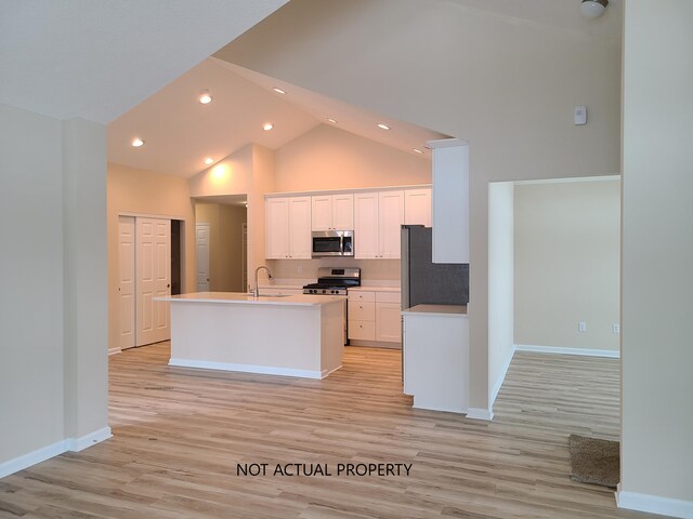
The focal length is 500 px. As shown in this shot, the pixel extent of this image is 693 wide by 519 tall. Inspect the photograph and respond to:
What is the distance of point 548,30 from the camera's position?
396 cm

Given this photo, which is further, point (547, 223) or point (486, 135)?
point (547, 223)

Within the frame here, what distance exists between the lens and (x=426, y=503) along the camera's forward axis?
9.21 feet

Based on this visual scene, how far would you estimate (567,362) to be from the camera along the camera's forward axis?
6.28 m

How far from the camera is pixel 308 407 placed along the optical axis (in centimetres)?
456

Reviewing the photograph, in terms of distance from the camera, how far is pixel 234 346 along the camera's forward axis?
5.98 m

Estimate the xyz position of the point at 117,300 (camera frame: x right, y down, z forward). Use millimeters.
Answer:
(-3292, 584, 7160)

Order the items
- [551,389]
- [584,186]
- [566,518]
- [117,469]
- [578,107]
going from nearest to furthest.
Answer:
[566,518] → [117,469] → [578,107] → [551,389] → [584,186]

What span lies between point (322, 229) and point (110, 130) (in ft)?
10.9

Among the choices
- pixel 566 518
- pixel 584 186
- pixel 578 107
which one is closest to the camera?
pixel 566 518

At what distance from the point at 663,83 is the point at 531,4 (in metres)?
1.55

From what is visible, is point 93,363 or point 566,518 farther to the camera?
point 93,363

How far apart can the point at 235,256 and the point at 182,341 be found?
483cm

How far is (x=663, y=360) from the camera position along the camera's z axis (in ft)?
8.71

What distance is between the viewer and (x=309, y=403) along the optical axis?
4.65 m

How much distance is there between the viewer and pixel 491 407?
4.35m

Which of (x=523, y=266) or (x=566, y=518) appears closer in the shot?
(x=566, y=518)

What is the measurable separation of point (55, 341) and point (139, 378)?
2.28m

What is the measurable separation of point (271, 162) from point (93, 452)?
596 cm

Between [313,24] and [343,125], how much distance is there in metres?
2.06

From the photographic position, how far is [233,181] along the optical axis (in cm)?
824

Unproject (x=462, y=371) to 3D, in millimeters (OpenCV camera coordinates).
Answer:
(1022, 984, 4371)

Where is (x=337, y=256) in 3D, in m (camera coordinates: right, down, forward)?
(-0.15, -0.04, 7.88)
